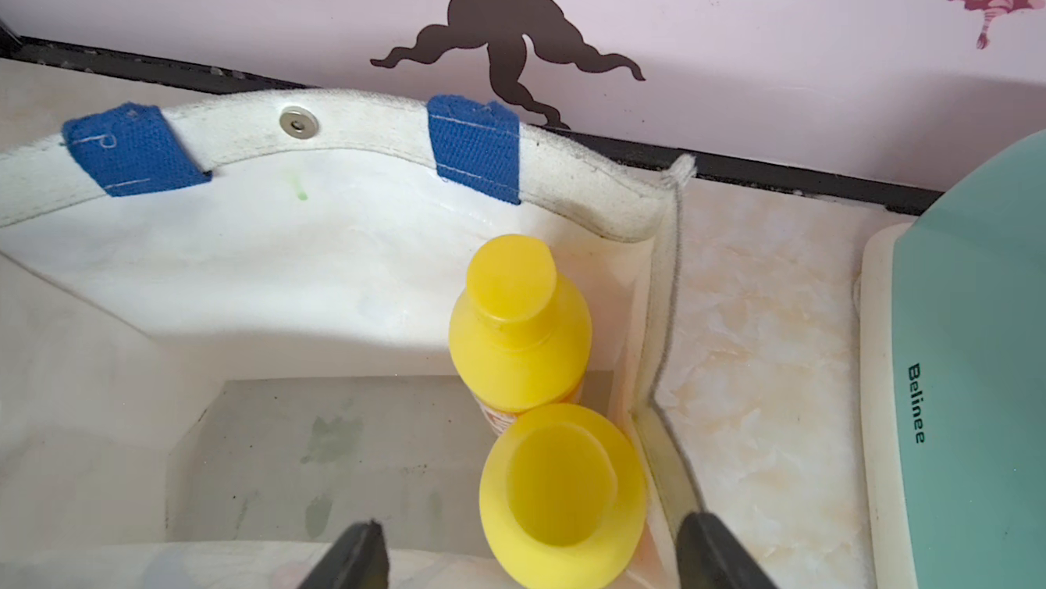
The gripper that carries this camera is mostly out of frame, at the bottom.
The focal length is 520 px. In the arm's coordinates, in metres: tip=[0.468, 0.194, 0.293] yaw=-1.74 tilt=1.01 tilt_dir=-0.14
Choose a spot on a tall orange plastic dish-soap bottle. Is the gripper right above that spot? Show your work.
Tall orange plastic dish-soap bottle: at (522, 322)
Going straight down, the gripper lands at: (546, 567)
Gap right in the image ≈ -0.006 m
Gap up in the image ≈ 0.058 m
Image right, in the arm's axes = (cos(yaw), sin(yaw)) = (cos(-1.74), sin(-1.74)) = (-0.168, -0.986)
Image up, in the arm's axes = (-sin(yaw), cos(yaw)) = (0.986, -0.168)
Move = gap right · image right + gap up · image up = -0.006 · (-0.168, -0.986) + 0.058 · (0.986, -0.168) = (0.058, -0.004) m
Goal = tip + move = (0.468, 0.194) + (0.058, -0.004) = (0.526, 0.190) m
Distance to move = √(0.058² + (-0.004)²) = 0.058 m
Lined up (within 0.02 m)? 0.058 ≥ 0.02, so no
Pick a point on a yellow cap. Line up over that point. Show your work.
Yellow cap: at (563, 478)
Going straight down, the gripper lands at: (546, 567)
Gap right in the image ≈ 0.006 m
Gap up in the image ≈ 0.019 m
Image right, in the arm's axes = (cos(yaw), sin(yaw)) = (cos(-1.74), sin(-1.74)) = (-0.168, -0.986)
Image up, in the arm's axes = (-sin(yaw), cos(yaw)) = (0.986, -0.168)
Move = gap right · image right + gap up · image up = 0.006 · (-0.168, -0.986) + 0.019 · (0.986, -0.168) = (0.018, -0.009) m
Goal = tip + move = (0.468, 0.194) + (0.018, -0.009) = (0.486, 0.185) m
Distance to move = √(0.018² + (-0.009)²) = 0.02012 m
Lined up before the move (within 0.02 m)? 0.02012 ≥ 0.02, so no
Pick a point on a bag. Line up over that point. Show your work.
Bag: at (122, 383)
Going straight down, the gripper lands at: (546, 567)
Gap right in the image ≈ -0.234 m
Gap up in the image ≈ 0.083 m
Image right, in the arm's axes = (cos(yaw), sin(yaw)) = (cos(-1.74), sin(-1.74)) = (-0.168, -0.986)
Image up, in the arm's axes = (-sin(yaw), cos(yaw)) = (0.986, -0.168)
Move = gap right · image right + gap up · image up = -0.234 · (-0.168, -0.986) + 0.083 · (0.986, -0.168) = (0.121, 0.217) m
Goal = tip + move = (0.468, 0.194) + (0.121, 0.217) = (0.589, 0.411) m
Distance to move = √(0.121² + 0.217²) = 0.248 m
Lined up before the move (within 0.02 m)? 0.248 ≥ 0.02, so no
